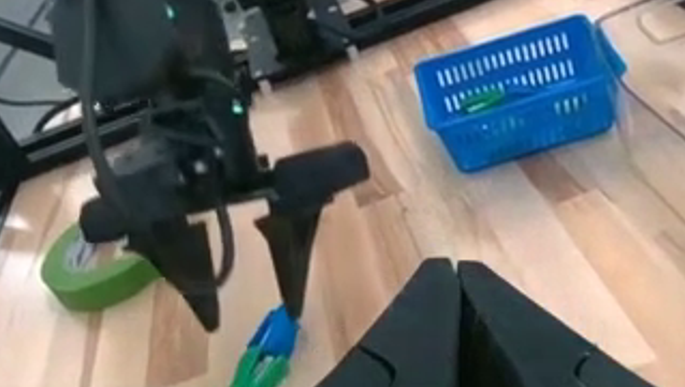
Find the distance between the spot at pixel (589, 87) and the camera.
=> 50 centimetres
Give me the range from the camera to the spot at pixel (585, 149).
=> 52 centimetres
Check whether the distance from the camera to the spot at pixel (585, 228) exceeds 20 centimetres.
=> Yes
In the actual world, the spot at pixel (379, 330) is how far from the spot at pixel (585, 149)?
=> 48 centimetres
